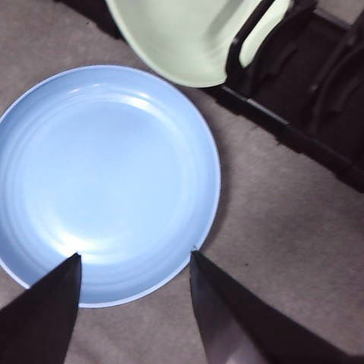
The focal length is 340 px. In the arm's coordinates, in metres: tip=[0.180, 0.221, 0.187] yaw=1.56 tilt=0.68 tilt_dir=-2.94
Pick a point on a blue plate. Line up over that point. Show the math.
Blue plate: at (97, 182)
Going straight down, the gripper lands at: (163, 274)
Offset right in the picture ≈ -0.058 m
Offset up in the picture ≈ 0.077 m
Picture right, in the arm's axes = (cos(yaw), sin(yaw)) = (cos(1.56), sin(1.56)) = (0.011, 1.000)
Picture up, in the arm's axes = (-sin(yaw), cos(yaw)) = (-1.000, 0.011)
Move = offset right · picture right + offset up · picture up = -0.058 · (0.011, 1.000) + 0.077 · (-1.000, 0.011) = (-0.078, -0.057) m
Target = tip + move = (0.180, 0.221) + (-0.078, -0.057) = (0.102, 0.164) m
Length of the move = √((-0.078)² + (-0.057)²) = 0.097 m
Lined up to begin with (within 0.02 m)? 0.097 ≥ 0.02, so no
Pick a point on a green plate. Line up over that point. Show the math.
Green plate: at (188, 38)
Going straight down, the gripper lands at: (163, 274)
Offset right in the picture ≈ 0.025 m
Offset up in the picture ≈ 0.187 m
Picture right, in the arm's axes = (cos(yaw), sin(yaw)) = (cos(1.56), sin(1.56)) = (0.011, 1.000)
Picture up, in the arm's axes = (-sin(yaw), cos(yaw)) = (-1.000, 0.011)
Move = offset right · picture right + offset up · picture up = 0.025 · (0.011, 1.000) + 0.187 · (-1.000, 0.011) = (-0.187, 0.027) m
Target = tip + move = (0.180, 0.221) + (-0.187, 0.027) = (-0.007, 0.248) m
Length of the move = √((-0.187)² + 0.027²) = 0.189 m
Lined up to begin with (within 0.02 m)? 0.189 ≥ 0.02, so no
